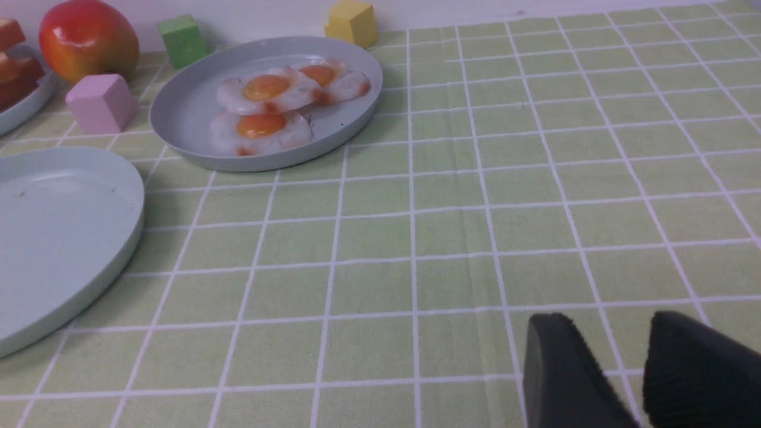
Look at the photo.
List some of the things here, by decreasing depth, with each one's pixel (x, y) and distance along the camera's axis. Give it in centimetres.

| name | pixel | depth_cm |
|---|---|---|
| green block | [183, 41] | 51.4 |
| white plate | [24, 110] | 46.6 |
| red apple | [78, 39] | 45.4 |
| fried egg | [338, 83] | 45.4 |
| gray plate | [182, 113] | 45.0 |
| fried egg | [273, 91] | 43.1 |
| pink block | [103, 104] | 43.0 |
| fried egg | [232, 134] | 41.8 |
| white plate | [71, 219] | 36.9 |

